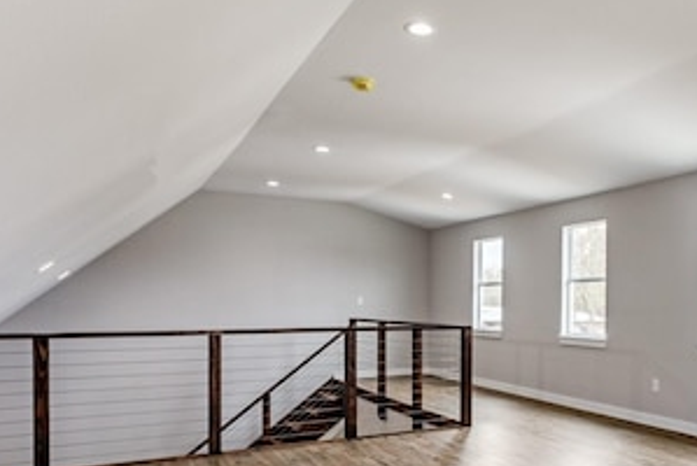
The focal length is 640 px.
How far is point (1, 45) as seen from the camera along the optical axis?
1648mm

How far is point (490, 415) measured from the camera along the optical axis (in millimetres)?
6067

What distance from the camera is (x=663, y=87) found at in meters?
3.77

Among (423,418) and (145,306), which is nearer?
(423,418)

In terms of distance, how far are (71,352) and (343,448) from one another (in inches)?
188

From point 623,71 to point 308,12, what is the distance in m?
1.86

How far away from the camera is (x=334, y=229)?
9409 mm

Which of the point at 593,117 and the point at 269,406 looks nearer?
the point at 593,117

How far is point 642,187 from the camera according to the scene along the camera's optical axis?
5655mm

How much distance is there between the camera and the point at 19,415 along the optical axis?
8.05 m

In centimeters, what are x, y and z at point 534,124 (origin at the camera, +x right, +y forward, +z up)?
(146, 488, 83)

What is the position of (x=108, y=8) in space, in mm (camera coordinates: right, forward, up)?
(-560, 1865, 541)

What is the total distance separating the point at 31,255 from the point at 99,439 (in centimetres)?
458

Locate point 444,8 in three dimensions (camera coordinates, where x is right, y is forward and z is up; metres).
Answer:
(0.49, 3.22, 1.07)

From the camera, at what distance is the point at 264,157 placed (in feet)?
22.3

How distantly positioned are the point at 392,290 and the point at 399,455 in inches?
200

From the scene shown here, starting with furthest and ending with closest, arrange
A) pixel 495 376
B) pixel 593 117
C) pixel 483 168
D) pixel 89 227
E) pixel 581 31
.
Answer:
pixel 495 376, pixel 483 168, pixel 89 227, pixel 593 117, pixel 581 31

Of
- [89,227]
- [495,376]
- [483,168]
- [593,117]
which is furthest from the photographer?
[495,376]

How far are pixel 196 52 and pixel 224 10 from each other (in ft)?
1.00

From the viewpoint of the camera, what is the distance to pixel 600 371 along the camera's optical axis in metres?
5.97

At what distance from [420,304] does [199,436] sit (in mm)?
3538

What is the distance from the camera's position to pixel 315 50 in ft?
12.8
